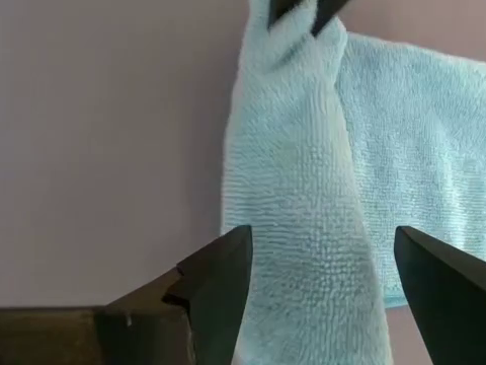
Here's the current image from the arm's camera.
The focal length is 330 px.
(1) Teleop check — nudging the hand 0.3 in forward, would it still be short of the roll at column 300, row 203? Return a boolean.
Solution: True
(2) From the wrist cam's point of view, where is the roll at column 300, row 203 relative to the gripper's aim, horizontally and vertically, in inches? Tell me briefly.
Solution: Roughly 0.3 in to the left and 0.2 in up.
